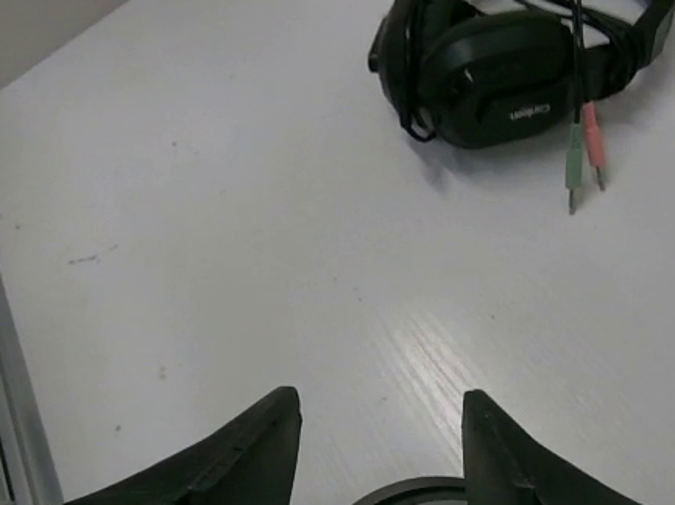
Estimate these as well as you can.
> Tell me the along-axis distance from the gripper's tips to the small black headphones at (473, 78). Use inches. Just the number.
8.7
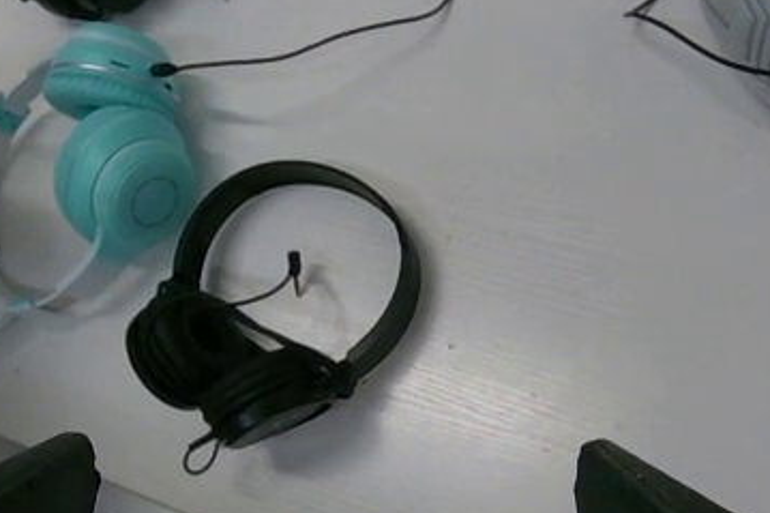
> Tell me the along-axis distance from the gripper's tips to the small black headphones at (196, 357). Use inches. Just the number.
8.0
